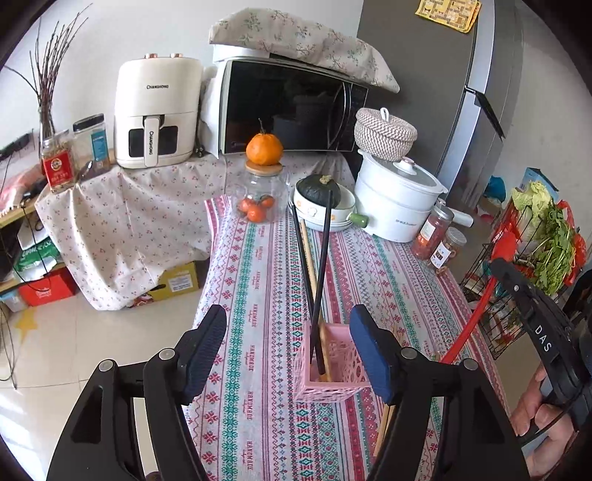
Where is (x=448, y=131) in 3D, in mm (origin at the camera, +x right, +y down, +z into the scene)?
(532, -393, 541)

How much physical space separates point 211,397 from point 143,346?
458 mm

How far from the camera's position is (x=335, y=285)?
0.427 metres

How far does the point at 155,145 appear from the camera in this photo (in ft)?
1.328

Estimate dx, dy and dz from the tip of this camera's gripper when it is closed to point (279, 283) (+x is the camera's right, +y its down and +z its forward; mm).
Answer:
(-17, 25, 272)

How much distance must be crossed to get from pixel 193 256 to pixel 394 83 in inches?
33.53

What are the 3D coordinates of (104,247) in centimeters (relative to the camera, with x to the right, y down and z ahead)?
(-50.6, -0.7, 46.8)

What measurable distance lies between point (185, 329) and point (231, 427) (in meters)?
0.471

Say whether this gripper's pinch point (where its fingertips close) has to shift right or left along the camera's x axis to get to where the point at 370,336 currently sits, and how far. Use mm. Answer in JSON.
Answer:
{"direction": "right", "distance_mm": 35}

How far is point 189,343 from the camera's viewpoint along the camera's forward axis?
3.17 inches

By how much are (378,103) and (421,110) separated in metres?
0.205

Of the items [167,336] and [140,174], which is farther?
[167,336]

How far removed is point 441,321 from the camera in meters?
0.387

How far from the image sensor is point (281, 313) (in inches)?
14.24

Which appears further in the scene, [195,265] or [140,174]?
[195,265]

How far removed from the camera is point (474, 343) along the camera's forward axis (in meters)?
0.339

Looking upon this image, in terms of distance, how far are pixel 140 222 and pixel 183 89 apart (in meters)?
0.371

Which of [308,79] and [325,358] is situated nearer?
[325,358]

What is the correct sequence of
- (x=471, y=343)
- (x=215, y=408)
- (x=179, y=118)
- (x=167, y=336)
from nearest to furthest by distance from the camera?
(x=215, y=408), (x=471, y=343), (x=179, y=118), (x=167, y=336)

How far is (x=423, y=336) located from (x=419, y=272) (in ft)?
0.622

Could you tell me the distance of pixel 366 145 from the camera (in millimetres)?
518

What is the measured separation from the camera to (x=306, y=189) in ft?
1.660

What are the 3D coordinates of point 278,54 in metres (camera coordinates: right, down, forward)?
(-0.027, -0.461, 0.389)

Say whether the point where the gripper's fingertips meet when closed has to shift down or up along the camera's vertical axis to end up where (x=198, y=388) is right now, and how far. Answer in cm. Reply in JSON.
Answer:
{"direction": "down", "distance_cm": 1.8}

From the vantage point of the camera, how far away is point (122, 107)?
0.354 meters

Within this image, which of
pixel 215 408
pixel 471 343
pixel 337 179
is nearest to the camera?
pixel 215 408

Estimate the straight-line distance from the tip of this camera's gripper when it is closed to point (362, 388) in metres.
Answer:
0.162
